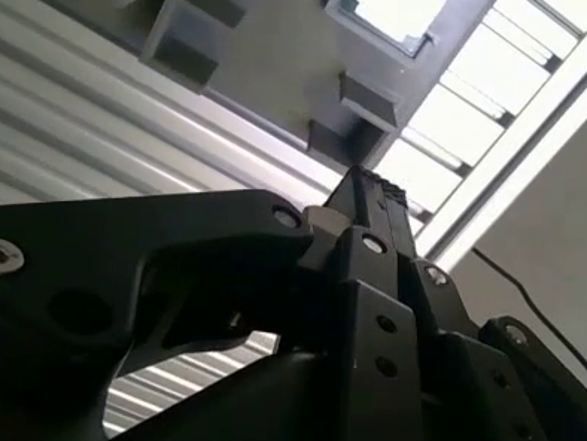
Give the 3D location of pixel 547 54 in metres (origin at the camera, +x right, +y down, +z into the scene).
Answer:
(0.141, -0.093, 0.316)

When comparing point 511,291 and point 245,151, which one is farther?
point 511,291

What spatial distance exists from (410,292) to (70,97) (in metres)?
0.293

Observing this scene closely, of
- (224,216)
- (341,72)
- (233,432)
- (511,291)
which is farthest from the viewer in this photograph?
(511,291)

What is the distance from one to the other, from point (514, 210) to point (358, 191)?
4.147 ft

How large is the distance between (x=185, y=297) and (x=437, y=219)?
0.298 metres

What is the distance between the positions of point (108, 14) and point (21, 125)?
0.300ft

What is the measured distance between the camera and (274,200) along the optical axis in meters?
0.110

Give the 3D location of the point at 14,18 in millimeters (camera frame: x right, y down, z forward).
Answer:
(-148, -108, 328)

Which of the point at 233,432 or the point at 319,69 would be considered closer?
the point at 233,432

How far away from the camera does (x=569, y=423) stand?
9.3cm

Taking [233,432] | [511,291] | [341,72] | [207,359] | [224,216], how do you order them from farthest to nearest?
[511,291], [207,359], [341,72], [224,216], [233,432]

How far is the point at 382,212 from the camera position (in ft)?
0.452

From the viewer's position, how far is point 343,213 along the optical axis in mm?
136

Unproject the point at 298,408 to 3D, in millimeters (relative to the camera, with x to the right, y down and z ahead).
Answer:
(1, 25, 79)

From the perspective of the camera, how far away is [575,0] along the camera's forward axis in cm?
29.9

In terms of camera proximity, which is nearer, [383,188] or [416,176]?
[383,188]

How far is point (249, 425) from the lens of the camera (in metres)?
0.073

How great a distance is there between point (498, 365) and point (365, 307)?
0.024 meters

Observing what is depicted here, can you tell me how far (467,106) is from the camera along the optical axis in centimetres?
33.4

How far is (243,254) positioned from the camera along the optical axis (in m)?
0.096

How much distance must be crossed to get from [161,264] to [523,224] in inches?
53.33

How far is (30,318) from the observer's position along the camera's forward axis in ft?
0.223
